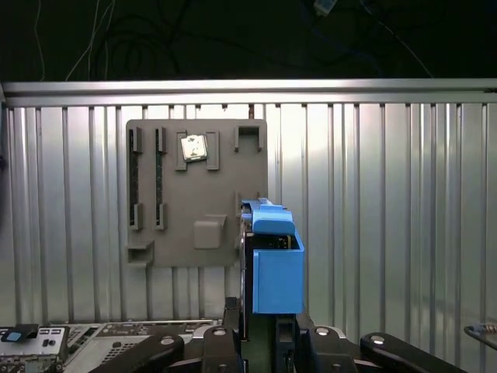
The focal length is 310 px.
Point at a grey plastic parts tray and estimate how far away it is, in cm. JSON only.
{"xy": [183, 202], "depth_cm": 45.0}
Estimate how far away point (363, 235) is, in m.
0.47
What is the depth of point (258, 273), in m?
0.11
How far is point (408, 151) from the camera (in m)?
0.46
